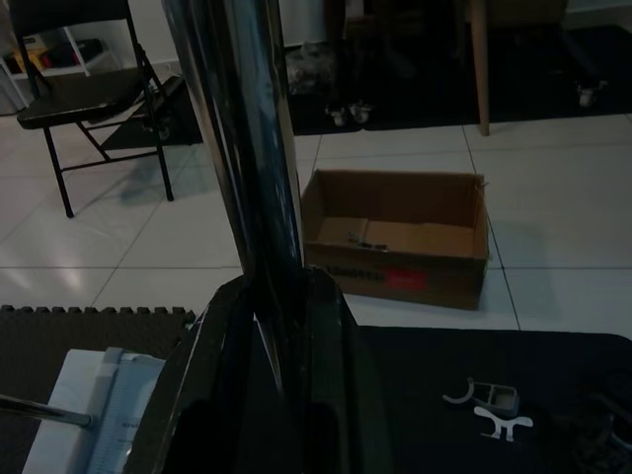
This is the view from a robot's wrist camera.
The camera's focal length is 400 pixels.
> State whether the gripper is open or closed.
The gripper looks closed, with its fingers close together.
> Measure how far the spot seen at x=245, y=168 and the spot at pixel x=287, y=258 are from each other. Roughly is fine.
22 mm
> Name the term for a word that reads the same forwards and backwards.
A palindrome.
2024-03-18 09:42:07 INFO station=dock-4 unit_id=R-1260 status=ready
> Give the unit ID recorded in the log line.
R-1260
> Find which of the spot at pixel x=321, y=189 and the spot at pixel x=345, y=357 lies farther from the camera.
The spot at pixel x=321, y=189
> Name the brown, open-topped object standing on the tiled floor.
A cardboard box.
> Looking at this photo, what's the depth of the spot seen at x=245, y=168? Roughly is fine.
78 mm
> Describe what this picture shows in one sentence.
A dim room with a white tiled floor is seen past a dark gripper and a shiny metal pole, with an open cardboard box, a black folding chair and dark mats around it.
